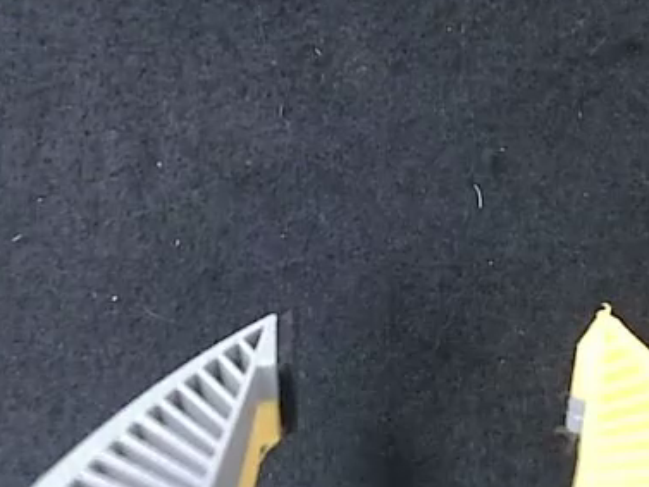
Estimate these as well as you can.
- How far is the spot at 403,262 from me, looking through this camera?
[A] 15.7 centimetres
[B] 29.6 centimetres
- A
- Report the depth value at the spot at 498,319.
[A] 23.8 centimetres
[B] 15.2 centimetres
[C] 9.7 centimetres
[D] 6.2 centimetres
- B
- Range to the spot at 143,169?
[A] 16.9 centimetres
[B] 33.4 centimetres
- A
